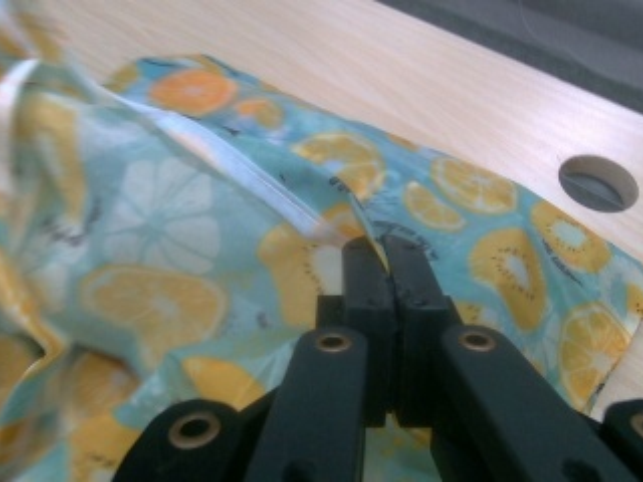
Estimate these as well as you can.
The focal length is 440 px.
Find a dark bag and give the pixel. Dark bag not visible.
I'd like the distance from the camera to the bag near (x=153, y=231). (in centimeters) 17.3 cm.
